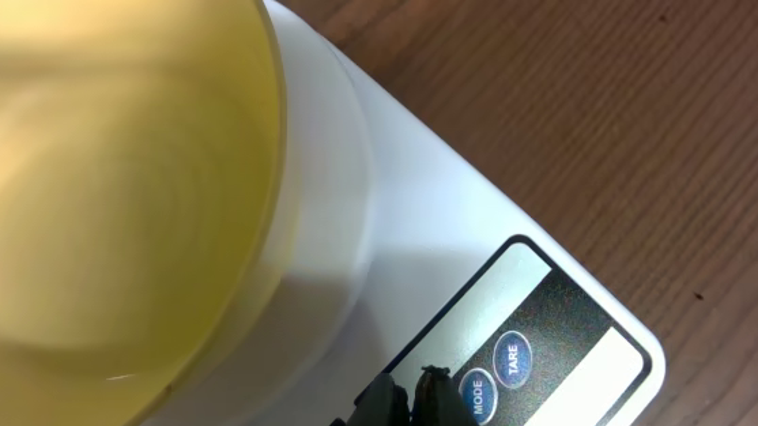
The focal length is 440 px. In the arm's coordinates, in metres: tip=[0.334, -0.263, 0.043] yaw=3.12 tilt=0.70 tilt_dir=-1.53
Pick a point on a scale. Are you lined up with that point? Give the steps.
Scale: at (427, 263)
Going straight down, the gripper lands at: (416, 390)
Gap right in the picture ≈ 0.003 m
Gap up in the picture ≈ 0.035 m
Picture right, in the arm's axes = (cos(yaw), sin(yaw)) = (cos(3.12), sin(3.12)) = (-1.000, 0.022)
Picture up, in the arm's axes = (-sin(yaw), cos(yaw)) = (-0.022, -1.000)
Move = gap right × picture right + gap up × picture up = 0.003 × (-1.000, 0.022) + 0.035 × (-0.022, -1.000) = (-0.004, -0.035) m
Target = tip + move = (0.334, -0.263) + (-0.004, -0.035) = (0.330, -0.298) m
Distance to move = √((-0.004)² + (-0.035)²) = 0.035 m
Lined up (within 0.02 m)? 0.035 ≥ 0.02, so no
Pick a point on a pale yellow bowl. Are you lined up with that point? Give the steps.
Pale yellow bowl: at (131, 90)
Going straight down, the gripper lands at: (416, 390)
Gap right in the picture ≈ -0.075 m
Gap up in the picture ≈ 0.077 m
Picture right, in the arm's axes = (cos(yaw), sin(yaw)) = (cos(3.12), sin(3.12)) = (-1.000, 0.022)
Picture up, in the arm's axes = (-sin(yaw), cos(yaw)) = (-0.022, -1.000)
Move = gap right × picture right + gap up × picture up = -0.075 × (-1.000, 0.022) + 0.077 × (-0.022, -1.000) = (0.073, -0.079) m
Target = tip + move = (0.334, -0.263) + (0.073, -0.079) = (0.407, -0.342) m
Distance to move = √(0.073² + (-0.079)²) = 0.108 m
Lined up (within 0.02 m)? 0.108 ≥ 0.02, so no
